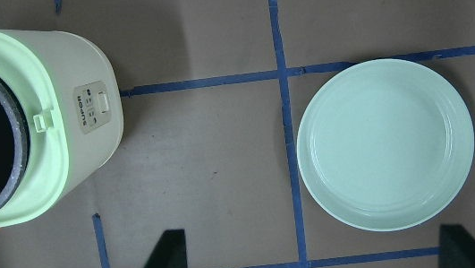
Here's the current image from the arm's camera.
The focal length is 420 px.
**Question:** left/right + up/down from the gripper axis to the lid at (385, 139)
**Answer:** The gripper should go 11.3 cm to the right and 4.3 cm down.

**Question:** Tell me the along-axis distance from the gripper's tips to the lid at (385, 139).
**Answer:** That'd be 32.9 cm.

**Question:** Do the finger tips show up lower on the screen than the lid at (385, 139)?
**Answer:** Yes.

